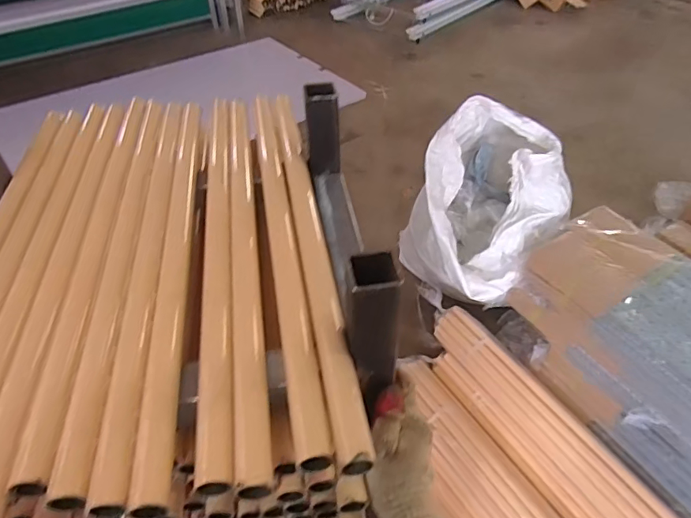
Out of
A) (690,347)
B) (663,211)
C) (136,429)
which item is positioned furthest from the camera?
(663,211)

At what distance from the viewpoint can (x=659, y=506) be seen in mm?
1208

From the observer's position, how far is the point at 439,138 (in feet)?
4.668

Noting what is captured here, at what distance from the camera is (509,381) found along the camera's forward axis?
144.9 centimetres

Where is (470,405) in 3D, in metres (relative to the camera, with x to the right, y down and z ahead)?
(0.382, 0.446, 1.512)

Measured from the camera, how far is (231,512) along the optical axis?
1.695 ft

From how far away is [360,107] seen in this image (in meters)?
2.799

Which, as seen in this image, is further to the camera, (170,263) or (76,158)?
(76,158)

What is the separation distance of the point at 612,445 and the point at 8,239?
4.602 feet

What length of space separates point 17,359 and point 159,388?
5.37 inches

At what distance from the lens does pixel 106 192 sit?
2.052 feet

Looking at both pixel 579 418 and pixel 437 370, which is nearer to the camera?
pixel 579 418

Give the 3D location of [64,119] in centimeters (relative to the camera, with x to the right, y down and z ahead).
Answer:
(-40.9, -20.3, 73.1)

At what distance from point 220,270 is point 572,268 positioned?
3.694ft

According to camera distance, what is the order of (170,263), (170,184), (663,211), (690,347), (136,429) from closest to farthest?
1. (136,429)
2. (170,263)
3. (170,184)
4. (690,347)
5. (663,211)

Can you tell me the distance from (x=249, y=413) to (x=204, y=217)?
10.31 inches

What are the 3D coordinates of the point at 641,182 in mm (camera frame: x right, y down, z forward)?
(1316, -339, 2156)

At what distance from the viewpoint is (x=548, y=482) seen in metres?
1.366

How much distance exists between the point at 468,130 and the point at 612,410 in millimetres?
868

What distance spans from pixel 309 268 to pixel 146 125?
0.384 meters

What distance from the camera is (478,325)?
153.4 cm

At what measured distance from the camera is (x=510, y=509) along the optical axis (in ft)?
4.132

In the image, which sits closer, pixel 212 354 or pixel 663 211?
pixel 212 354
